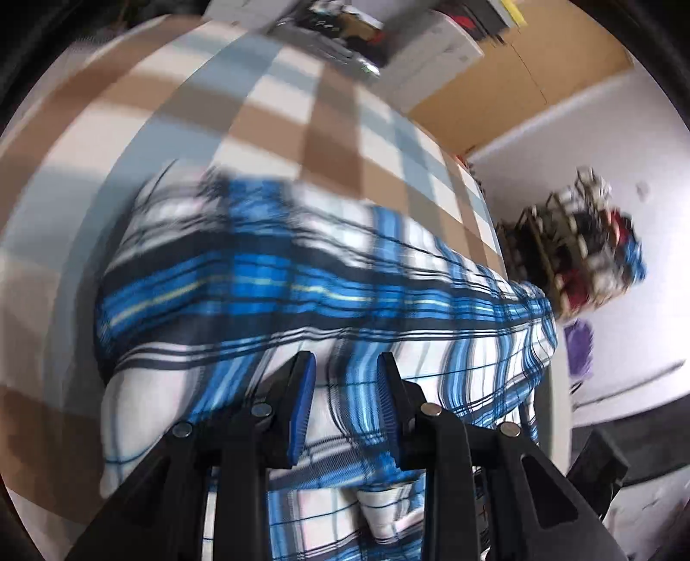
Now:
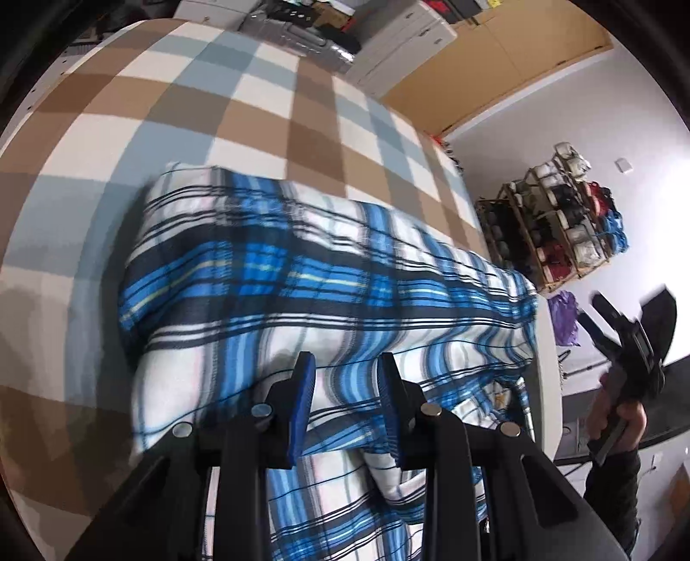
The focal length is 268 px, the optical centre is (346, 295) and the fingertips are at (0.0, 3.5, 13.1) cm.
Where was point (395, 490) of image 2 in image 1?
[388, 528]
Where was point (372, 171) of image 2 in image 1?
[393, 186]
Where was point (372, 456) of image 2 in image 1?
[367, 494]
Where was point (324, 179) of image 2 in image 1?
[339, 188]
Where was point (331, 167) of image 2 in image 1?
[348, 178]
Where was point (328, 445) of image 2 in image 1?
[324, 483]
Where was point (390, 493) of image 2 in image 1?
[381, 531]
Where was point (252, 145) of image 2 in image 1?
[264, 150]
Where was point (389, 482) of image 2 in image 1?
[381, 521]
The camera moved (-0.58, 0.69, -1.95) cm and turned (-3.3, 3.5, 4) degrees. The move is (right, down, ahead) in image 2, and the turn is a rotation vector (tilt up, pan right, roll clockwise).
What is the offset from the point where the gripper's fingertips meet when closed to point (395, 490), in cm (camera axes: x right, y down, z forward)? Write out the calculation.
In image 1: (388, 528)
Lens distortion: too large to triangulate
Estimated depth ≈ 15.3 cm
Right of the camera ≈ 3.6 cm
Down from the camera ≈ 14.0 cm
Offset = (right, down, depth) - fingertips = (3.6, 14.0, 15.3) - (0.0, 3.5, 13.1) = (3.6, 10.5, 2.2) cm
Would the fingertips close on that exact spot? no
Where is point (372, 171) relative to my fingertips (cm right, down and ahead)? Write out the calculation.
In image 1: (393, 186)
Lens distortion: small
Without the rotation = (393, 186) rotated by (3.3, -3.5, -4) degrees = (369, 166)
Disparity in y = 166 - 171 = -5 px, too small to triangulate
Estimated depth ≈ 29.8 cm
Right of the camera ≈ 3.2 cm
Down from the camera ≈ -15.0 cm
Offset = (right, down, depth) - fingertips = (3.2, -15.0, 29.8) - (0.0, 3.5, 13.1) = (3.2, -18.5, 16.7) cm
Would the fingertips close on that exact spot? no
